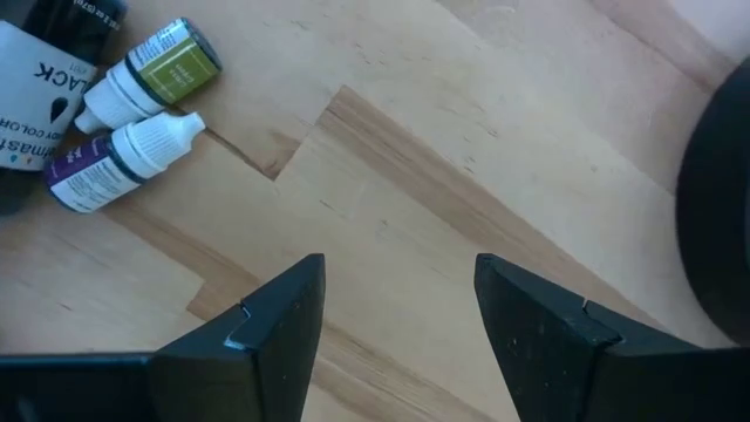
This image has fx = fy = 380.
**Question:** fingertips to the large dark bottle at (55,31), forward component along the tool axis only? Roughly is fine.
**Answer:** ~18 mm.

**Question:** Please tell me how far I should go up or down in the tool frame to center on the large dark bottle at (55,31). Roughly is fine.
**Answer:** Up: 65 mm.

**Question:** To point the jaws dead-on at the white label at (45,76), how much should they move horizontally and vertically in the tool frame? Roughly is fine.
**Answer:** Left: 101 mm, up: 54 mm.

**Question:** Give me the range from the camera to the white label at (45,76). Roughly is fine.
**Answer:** ~105 mm.

